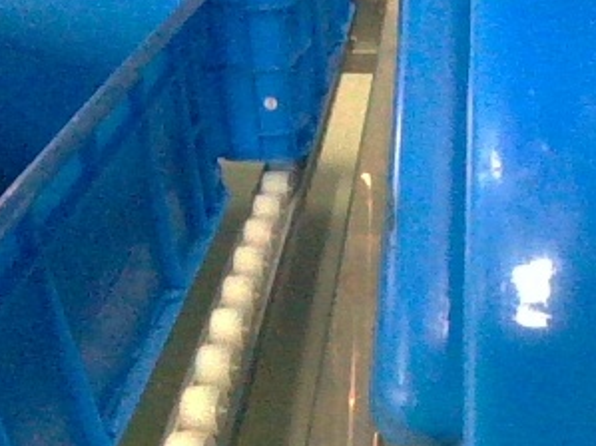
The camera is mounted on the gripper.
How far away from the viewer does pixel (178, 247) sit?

approximately 544 mm

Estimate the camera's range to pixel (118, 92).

approximately 435 mm

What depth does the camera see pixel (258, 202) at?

approximately 651 mm

